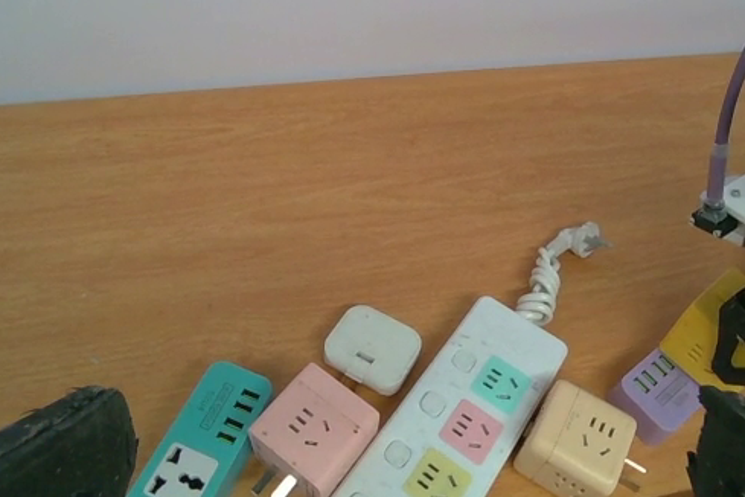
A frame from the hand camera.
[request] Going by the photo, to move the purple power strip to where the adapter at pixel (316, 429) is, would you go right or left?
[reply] left
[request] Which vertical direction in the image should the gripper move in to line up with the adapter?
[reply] down
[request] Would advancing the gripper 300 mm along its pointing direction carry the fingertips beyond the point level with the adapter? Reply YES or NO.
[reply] YES
